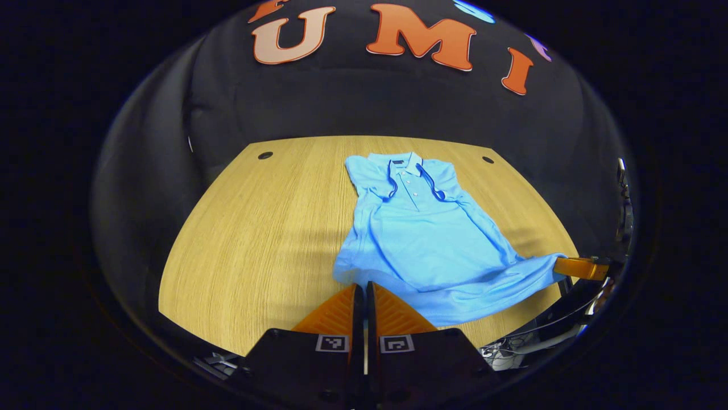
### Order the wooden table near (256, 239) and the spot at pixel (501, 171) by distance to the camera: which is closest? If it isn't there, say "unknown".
wooden table near (256, 239)

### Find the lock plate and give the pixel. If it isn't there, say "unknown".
unknown

